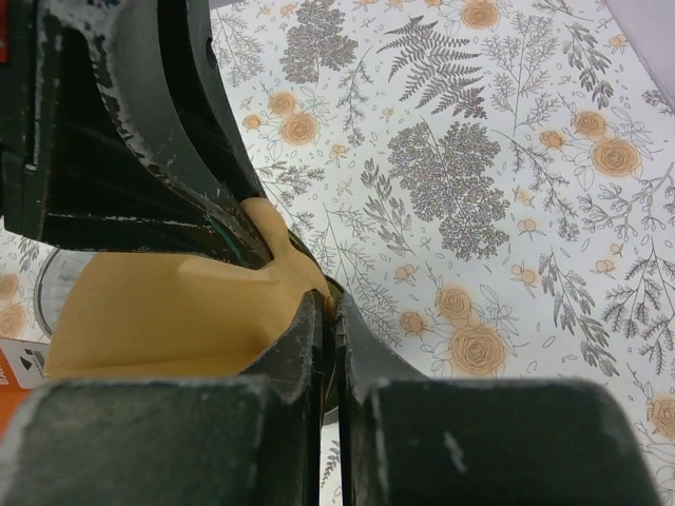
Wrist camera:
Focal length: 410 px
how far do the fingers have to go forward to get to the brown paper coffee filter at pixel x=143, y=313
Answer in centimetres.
0.7 centimetres.
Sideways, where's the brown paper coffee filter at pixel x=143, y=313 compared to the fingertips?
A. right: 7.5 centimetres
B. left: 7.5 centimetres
B.
